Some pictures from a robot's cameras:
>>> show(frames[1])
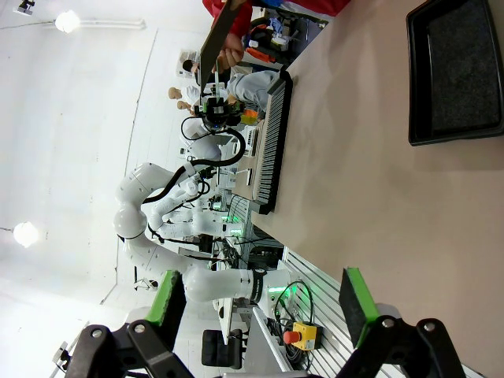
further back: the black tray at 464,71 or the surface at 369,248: surface at 369,248
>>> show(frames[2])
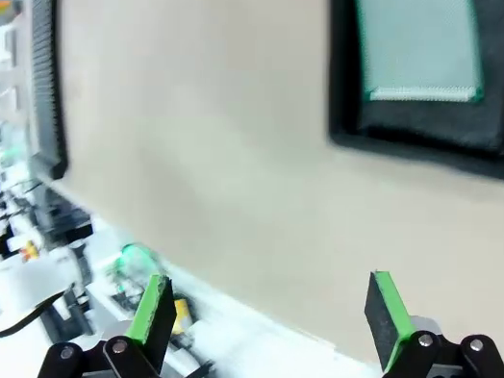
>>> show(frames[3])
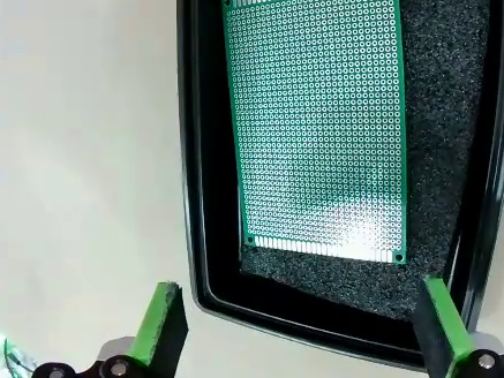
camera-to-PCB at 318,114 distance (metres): 0.17
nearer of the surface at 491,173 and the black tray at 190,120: surface at 491,173
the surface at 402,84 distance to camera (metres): 0.15
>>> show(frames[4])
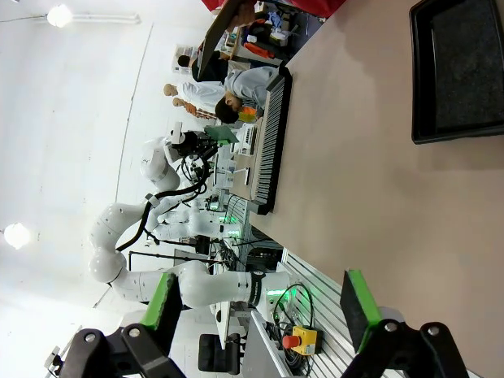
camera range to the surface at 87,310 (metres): 3.84
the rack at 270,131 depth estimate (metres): 0.98
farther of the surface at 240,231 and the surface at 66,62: surface at 66,62
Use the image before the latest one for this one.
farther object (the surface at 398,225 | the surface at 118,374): surface at 398,225
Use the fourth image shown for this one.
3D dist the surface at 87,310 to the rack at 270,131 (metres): 4.45
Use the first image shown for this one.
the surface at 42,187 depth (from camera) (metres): 4.37
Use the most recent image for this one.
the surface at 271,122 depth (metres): 0.99
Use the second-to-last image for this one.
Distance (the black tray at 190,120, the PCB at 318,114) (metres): 0.06
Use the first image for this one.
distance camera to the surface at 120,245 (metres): 4.87
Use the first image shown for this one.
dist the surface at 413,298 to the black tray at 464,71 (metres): 0.26
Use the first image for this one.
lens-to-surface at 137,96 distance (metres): 4.63
